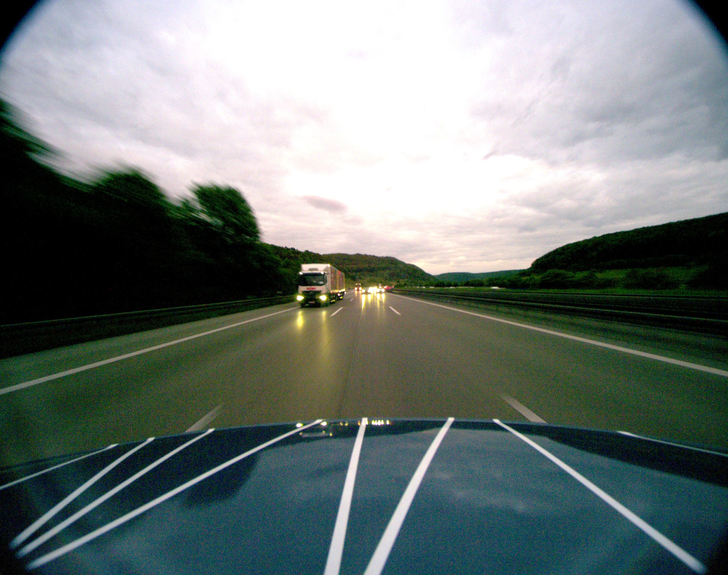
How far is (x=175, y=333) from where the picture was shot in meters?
10.0

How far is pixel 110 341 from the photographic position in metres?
8.81

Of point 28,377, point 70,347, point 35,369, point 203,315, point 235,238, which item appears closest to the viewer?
point 28,377

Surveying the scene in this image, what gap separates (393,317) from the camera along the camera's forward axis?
13895mm

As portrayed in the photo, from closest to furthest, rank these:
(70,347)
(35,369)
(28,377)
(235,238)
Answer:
(28,377) < (35,369) < (70,347) < (235,238)

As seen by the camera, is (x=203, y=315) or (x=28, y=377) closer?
(x=28, y=377)

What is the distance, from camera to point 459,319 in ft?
42.7

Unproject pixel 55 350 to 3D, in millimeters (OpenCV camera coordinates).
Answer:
(-9235, 1787, 7623)

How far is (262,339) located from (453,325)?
7585 millimetres

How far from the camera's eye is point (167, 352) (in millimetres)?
7088

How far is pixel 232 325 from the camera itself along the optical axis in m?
12.2

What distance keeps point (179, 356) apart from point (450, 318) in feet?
37.3

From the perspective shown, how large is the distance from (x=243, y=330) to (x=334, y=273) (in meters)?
15.0

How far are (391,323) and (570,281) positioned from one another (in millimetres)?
83968

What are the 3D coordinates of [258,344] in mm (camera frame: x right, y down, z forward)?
(-3316, 1665, 7931)

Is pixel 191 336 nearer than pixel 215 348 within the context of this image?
No

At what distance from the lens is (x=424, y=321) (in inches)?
489

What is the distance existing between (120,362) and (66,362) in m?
1.46

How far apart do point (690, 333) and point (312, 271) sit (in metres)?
21.2

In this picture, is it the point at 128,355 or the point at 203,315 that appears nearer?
the point at 128,355

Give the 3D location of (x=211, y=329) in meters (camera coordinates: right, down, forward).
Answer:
(-6.55, 1.68, 10.91)

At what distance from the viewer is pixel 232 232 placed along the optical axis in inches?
989

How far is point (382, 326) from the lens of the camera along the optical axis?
11.0m
